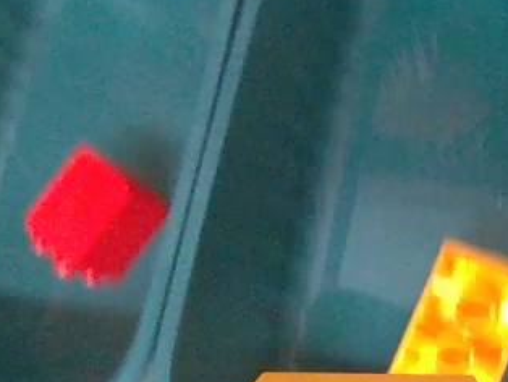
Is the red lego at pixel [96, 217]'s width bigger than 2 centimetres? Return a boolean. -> True
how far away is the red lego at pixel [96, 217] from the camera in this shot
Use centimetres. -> About 24.0 centimetres
